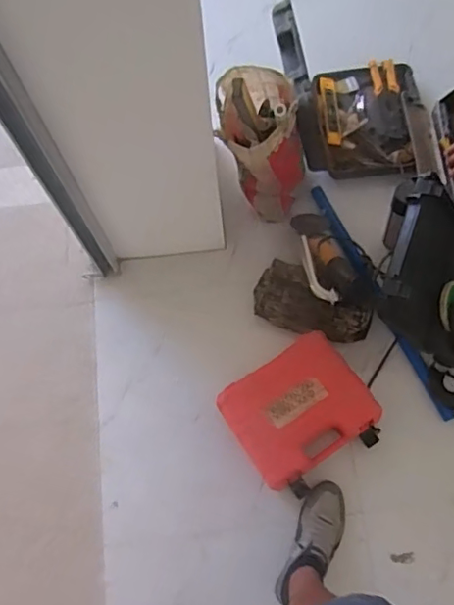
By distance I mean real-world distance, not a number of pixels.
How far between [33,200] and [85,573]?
0.942 meters

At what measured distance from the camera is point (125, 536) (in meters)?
1.269

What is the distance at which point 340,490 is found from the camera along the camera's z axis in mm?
1237

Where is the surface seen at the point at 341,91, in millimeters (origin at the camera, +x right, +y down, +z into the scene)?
(329, -601, 1603)

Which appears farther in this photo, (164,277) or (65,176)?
(164,277)

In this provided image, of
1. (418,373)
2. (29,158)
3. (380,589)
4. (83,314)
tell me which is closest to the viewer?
(29,158)

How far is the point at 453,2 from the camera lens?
1.791 m

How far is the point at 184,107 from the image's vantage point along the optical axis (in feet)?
3.499

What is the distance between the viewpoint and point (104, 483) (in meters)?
1.291

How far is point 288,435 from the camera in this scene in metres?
1.224

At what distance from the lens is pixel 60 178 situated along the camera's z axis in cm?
107.7

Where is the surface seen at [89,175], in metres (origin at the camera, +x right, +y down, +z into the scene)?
(-0.268, -0.249, 1.113)

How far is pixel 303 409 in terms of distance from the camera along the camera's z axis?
1.233 m

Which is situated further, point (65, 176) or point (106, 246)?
point (106, 246)

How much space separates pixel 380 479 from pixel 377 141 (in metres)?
0.907

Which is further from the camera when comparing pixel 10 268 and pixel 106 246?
pixel 10 268

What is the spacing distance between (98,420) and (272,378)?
0.427 meters

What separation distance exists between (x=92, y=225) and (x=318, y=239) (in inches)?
21.77

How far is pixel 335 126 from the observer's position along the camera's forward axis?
1.556 metres

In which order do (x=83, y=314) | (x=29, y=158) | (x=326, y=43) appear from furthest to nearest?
(x=326, y=43), (x=83, y=314), (x=29, y=158)

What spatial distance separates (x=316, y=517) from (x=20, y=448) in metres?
0.736

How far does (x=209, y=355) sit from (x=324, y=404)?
0.326 metres

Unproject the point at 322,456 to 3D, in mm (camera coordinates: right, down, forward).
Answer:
(215, 348, 1235)
